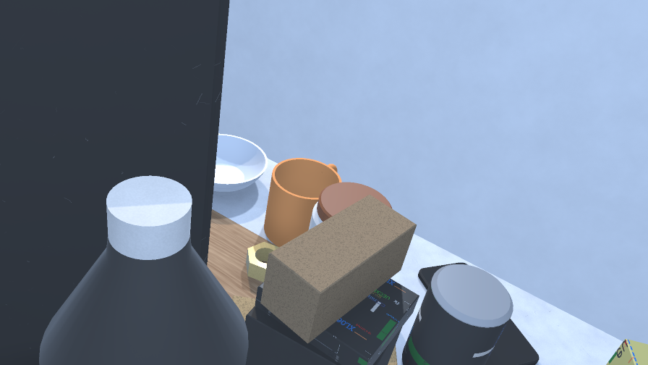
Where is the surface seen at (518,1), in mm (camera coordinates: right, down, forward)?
(268, -249, 778)

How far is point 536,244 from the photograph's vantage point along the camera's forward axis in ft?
3.01

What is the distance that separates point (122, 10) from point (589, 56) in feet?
2.14

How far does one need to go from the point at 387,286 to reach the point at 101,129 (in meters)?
0.23

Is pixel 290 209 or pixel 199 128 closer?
pixel 199 128

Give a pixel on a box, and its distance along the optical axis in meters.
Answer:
(335, 266), 0.371 meters

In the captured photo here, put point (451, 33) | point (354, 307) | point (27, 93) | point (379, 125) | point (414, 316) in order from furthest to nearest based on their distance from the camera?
point (379, 125) → point (451, 33) → point (414, 316) → point (354, 307) → point (27, 93)

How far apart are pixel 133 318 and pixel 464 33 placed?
29.01 inches

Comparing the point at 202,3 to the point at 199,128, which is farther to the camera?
the point at 199,128

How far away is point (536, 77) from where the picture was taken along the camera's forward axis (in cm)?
80.7

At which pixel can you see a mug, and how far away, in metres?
(290, 206), 0.625 metres

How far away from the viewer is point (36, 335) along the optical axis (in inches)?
17.16

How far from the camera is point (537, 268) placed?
3.063ft

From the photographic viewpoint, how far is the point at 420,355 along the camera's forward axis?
0.52 meters

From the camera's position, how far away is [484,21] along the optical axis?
0.81 meters

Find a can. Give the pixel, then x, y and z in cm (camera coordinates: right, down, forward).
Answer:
(458, 319), at (11.3, 11.4, 47.3)

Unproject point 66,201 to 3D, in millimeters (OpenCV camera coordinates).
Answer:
(-170, 13, 374)

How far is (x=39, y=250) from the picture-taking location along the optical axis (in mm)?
390

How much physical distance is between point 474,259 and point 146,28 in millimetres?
794

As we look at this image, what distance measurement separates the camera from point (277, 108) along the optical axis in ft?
3.56
